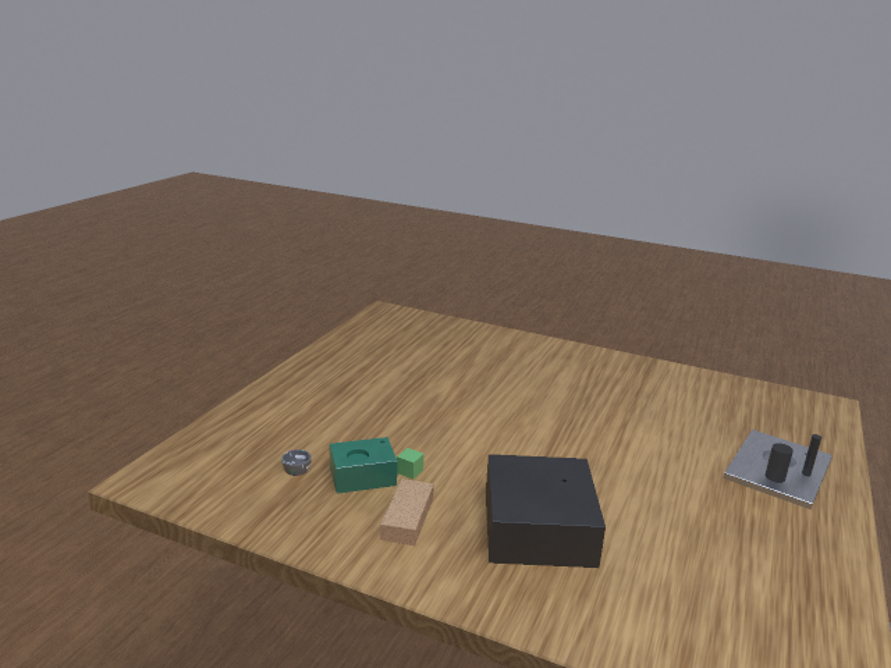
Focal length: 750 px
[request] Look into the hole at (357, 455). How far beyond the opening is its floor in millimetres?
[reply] 6
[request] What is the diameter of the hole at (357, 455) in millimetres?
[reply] 28
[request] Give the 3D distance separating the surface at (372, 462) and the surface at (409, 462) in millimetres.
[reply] 52
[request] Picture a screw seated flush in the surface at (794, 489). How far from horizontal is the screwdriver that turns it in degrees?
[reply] 89
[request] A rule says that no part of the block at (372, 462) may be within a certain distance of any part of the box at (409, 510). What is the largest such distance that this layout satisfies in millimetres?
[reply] 18
